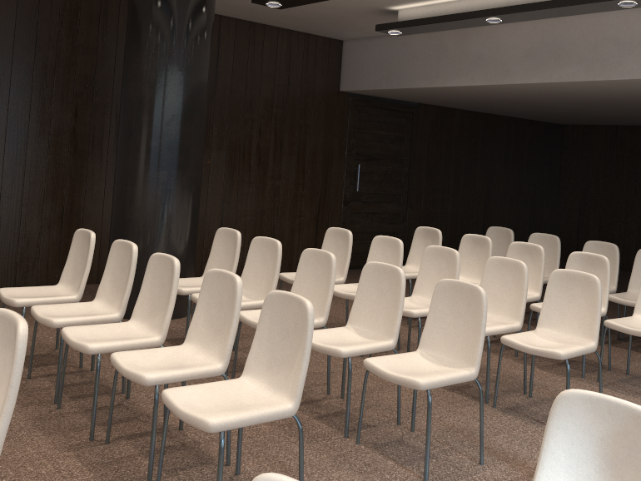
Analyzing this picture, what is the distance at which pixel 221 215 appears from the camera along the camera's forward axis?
887 cm

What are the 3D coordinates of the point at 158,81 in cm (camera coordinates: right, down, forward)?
(-143, -139, 628)

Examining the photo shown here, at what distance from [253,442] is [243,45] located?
5825 mm

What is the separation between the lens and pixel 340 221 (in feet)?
33.1

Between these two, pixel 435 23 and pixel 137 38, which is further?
pixel 435 23

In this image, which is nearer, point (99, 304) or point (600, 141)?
point (99, 304)

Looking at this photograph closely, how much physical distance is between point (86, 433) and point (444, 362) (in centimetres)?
193

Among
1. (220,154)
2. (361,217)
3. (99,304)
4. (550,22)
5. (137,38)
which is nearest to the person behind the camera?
(99,304)

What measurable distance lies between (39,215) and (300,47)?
389 cm

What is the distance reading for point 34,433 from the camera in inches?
155

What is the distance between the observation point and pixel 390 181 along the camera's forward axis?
1069cm

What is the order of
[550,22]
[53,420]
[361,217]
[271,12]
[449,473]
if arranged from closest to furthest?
[449,473], [53,420], [550,22], [271,12], [361,217]

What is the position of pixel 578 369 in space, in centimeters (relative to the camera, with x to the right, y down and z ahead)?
(203, 100, 599)

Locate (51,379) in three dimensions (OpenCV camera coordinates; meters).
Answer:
(-1.71, 0.87, 4.81)

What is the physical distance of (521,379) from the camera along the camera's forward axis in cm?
559

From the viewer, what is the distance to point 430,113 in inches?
433

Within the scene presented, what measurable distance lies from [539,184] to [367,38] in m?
5.18

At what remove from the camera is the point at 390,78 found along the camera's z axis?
29.6ft

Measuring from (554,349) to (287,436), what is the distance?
1679 mm

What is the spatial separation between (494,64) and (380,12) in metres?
1.37

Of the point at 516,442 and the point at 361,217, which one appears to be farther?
the point at 361,217

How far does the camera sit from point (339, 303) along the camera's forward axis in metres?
7.93

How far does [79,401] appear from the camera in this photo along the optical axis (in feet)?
14.6
